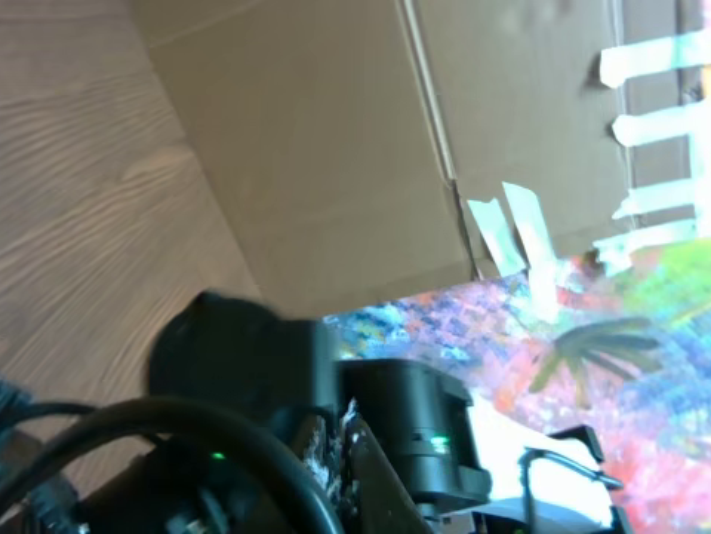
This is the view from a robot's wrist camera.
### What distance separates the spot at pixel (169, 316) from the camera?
67.8 centimeters.

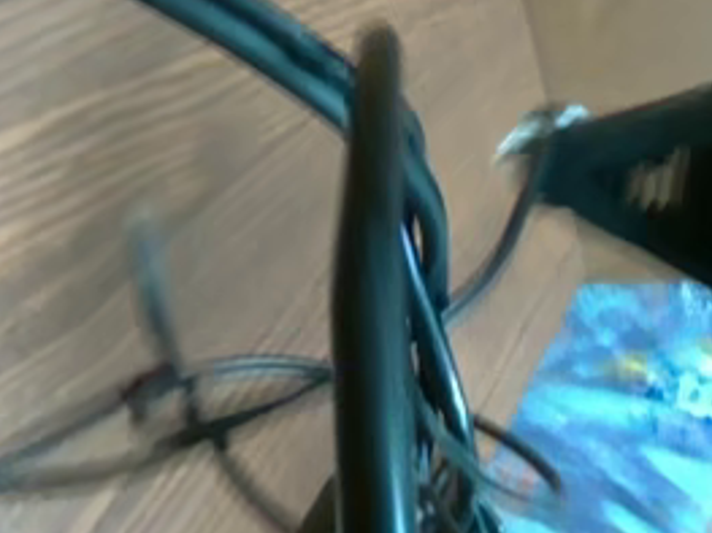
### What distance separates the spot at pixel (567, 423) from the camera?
116.7 centimeters.

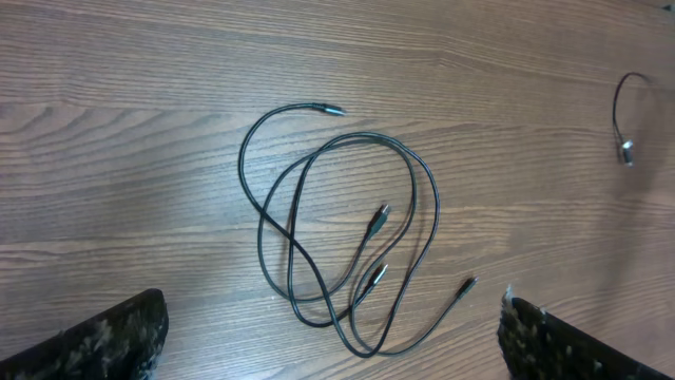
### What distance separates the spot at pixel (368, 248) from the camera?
42.9 centimeters.

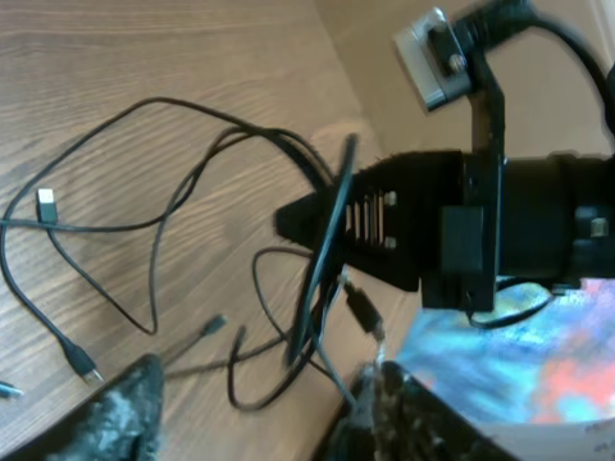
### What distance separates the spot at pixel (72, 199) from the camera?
38.4 centimeters.

